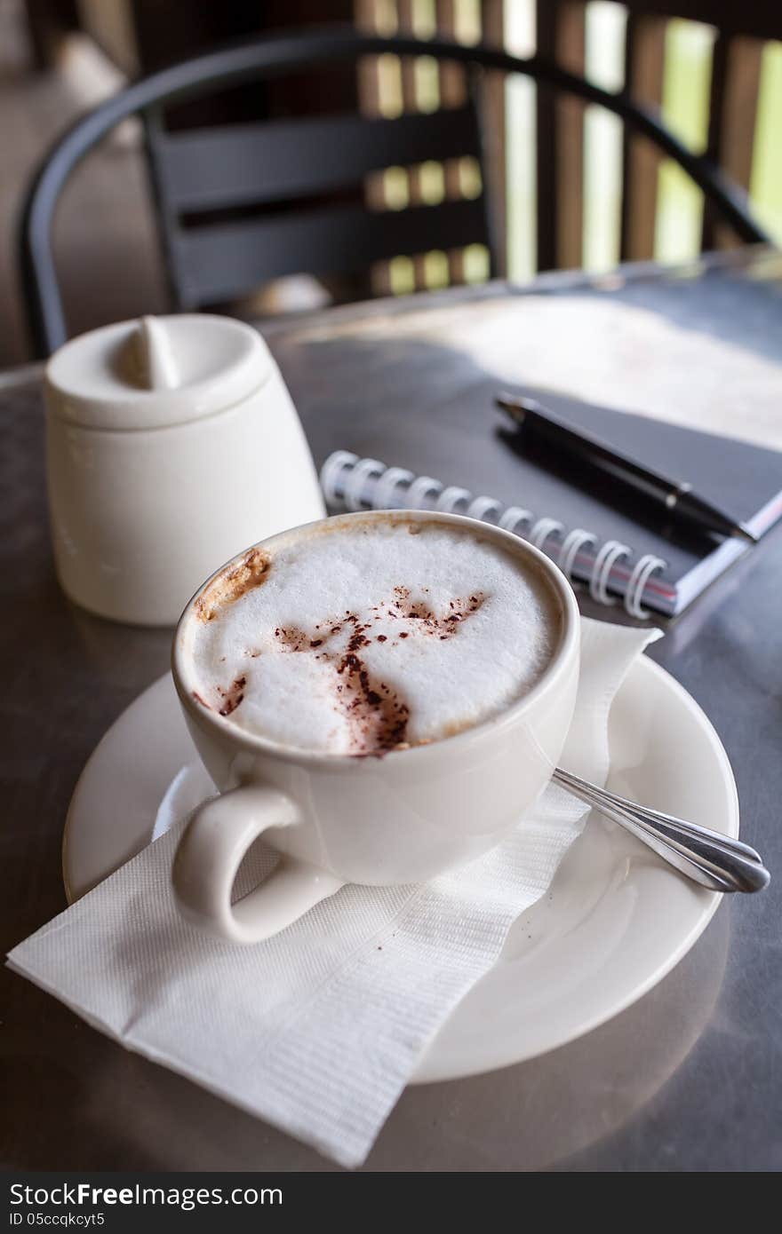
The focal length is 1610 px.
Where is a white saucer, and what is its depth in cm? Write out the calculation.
Position in the image: (547, 943)
Edges: (73, 810), (715, 904)
Apparent span = √((715 - 73)² + (904 - 810)²) = 649 px
True span ≈ 15.2 cm
Distance from the camera = focal length · true span / apparent span = 1610 · 15.2 / 649 = 37.7 cm
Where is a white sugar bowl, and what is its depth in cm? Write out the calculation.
Position in the image: (167, 459)
Edges: (113, 617), (216, 316)
Apparent span = √((216 - 113)² + (617 - 316)²) = 318 px
True span ≈ 9.2 cm
Distance from the camera = focal length · true span / apparent span = 1610 · 9.2 / 318 = 46.6 cm
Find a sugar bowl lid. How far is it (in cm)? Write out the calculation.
Position in the image: (155, 370)
Edges: (48, 388), (268, 353)
Apparent span = √((268 - 48)² + (388 - 353)²) = 223 px
True span ≈ 6.3 cm
Distance from the camera = focal length · true span / apparent span = 1610 · 6.3 / 223 = 45.5 cm
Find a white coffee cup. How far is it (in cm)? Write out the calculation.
Position in the image: (364, 793)
Edges: (176, 885), (576, 670)
Apparent span = √((576 - 176)² + (885 - 670)²) = 454 px
True span ≈ 9.9 cm
Distance from the camera = focal length · true span / apparent span = 1610 · 9.9 / 454 = 35.1 cm
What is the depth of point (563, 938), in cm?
36.1
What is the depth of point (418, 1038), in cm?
33.6
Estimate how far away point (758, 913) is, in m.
0.38
